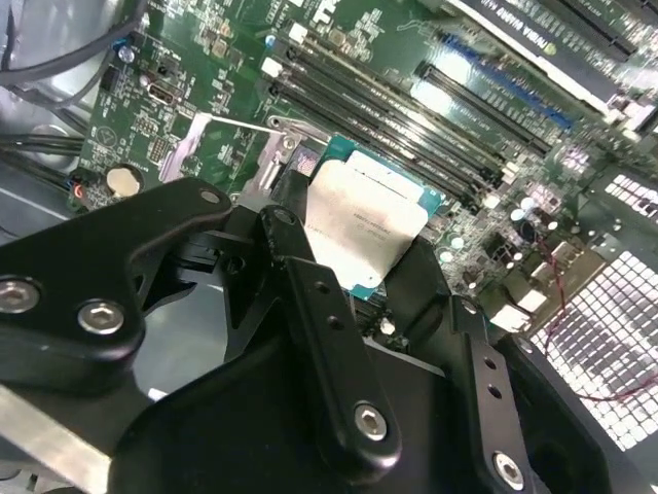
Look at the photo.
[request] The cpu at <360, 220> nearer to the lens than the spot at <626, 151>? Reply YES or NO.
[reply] YES
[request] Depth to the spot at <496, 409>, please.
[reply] 3.2 inches from the camera.
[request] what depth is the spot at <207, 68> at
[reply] It's about 8.9 inches away.
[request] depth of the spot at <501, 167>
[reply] Maybe 9.3 inches.
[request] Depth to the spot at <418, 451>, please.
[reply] Estimated at 2.8 inches.
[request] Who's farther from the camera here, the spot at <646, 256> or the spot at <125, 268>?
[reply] It's the spot at <646, 256>.
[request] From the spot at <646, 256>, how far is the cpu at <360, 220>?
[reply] Straight line: 7.2 inches.
